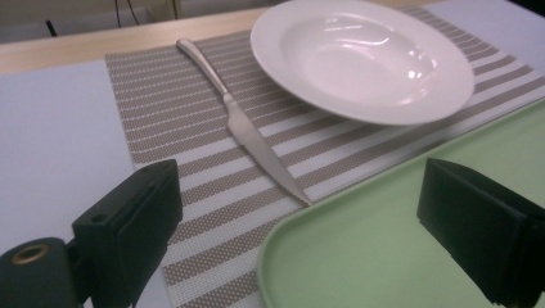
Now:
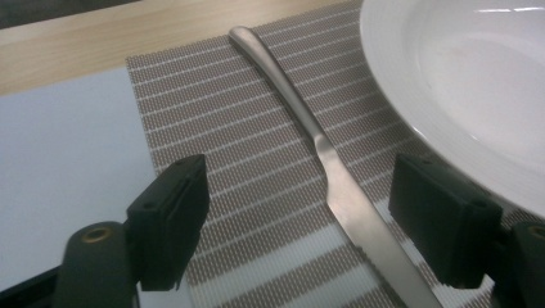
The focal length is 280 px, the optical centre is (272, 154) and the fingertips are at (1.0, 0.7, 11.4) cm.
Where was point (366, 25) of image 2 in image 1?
[255, 36]
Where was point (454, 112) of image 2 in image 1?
[315, 82]
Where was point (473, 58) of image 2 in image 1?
[332, 56]
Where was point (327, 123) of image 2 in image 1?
[234, 90]
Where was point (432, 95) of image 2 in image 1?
[301, 73]
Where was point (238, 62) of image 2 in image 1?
[181, 59]
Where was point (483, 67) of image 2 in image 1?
[338, 61]
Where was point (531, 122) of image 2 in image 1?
[362, 86]
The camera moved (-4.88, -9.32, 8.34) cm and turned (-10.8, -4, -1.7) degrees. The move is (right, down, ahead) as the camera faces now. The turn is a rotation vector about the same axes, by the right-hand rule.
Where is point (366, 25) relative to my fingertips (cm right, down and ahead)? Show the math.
Same point in image 1: (255, 36)
Lens distortion: small
Without the rotation = (255, 36) rotated by (10.8, 4, 1.7) degrees = (279, -32)
Disparity in x = 279 - 366 = -87 px
Pixels from centre = 279 - 272 = 7 px
Depth = (focal length × move right - pixels from centre × move ahead) / disparity = (280 × (-4.88) - 7 × 8.34) / (-87) = (-1366.4 - 58.38) / (-87) = -1424.78 / (-87) = 16.4 cm
Right of the camera = (x - centre x) × depth / focal length = (366 - 272) × 16.4 / 280 = 5.5 cm
Down from the camera = (y - centre y) × depth / focal length = (25 - 154) × 16.4 / 280 = -7.6 cm
From the fingertips = (right, down, depth) - fingertips = (5.5, -7.6, 16.4) - (1.0, 0.7, 11.4) = (4.5, -8.3, 5.0) cm
Would the fingertips close on that exact spot? no
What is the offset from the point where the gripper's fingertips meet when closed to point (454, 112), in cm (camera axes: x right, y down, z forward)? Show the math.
Same point in image 1: (315, 82)
Lens distortion: small
Without the rotation = (315, 82) rotated by (10.8, 4, 1.7) degrees = (342, 22)
Disparity in x = 342 - 454 = -112 px
Pixels from centre = 342 - 272 = 70 px
Depth = (focal length × move right - pixels from centre × move ahead) / disparity = (280 × (-4.88) - 70 × 8.34) / (-112) = (-1366.4 - 583.8) / (-112) = -1950.2 / (-112) = 17.4 cm
Right of the camera = (x - centre x) × depth / focal length = (454 - 272) × 17.4 / 280 = 11.3 cm
Down from the camera = (y - centre y) × depth / focal length = (112 - 154) × 17.4 / 280 = -2.6 cm
From the fingertips = (right, down, depth) - fingertips = (11.3, -2.6, 17.4) - (1.0, 0.7, 11.4) = (10.3, -3.3, 6.0) cm
Would the fingertips close on that exact spot? no
